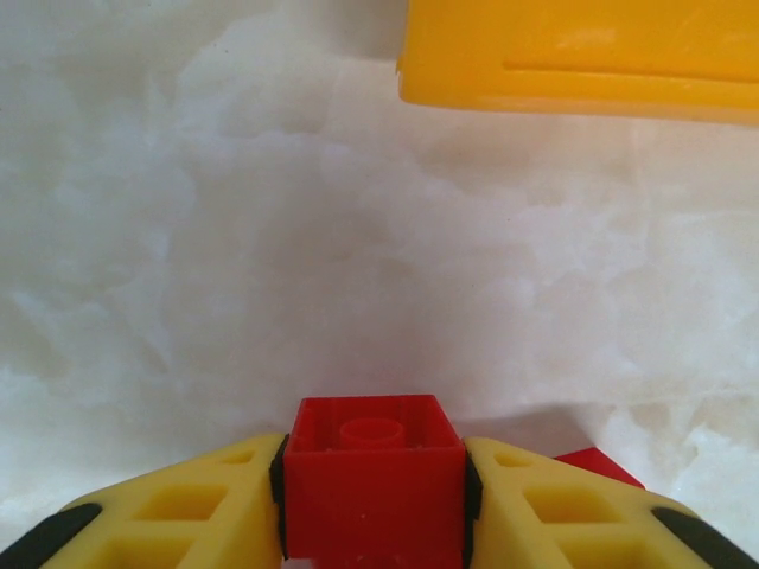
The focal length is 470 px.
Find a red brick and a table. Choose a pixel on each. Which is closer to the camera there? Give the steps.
Red brick: at (374, 475), depth ≈ 7.7 cm
Table: at (357, 237), depth ≈ 10.8 cm
Comparison: 7.7 < 10.8
Answer: red brick
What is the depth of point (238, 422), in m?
0.110
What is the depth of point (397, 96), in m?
0.106
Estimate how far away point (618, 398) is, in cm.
11.4
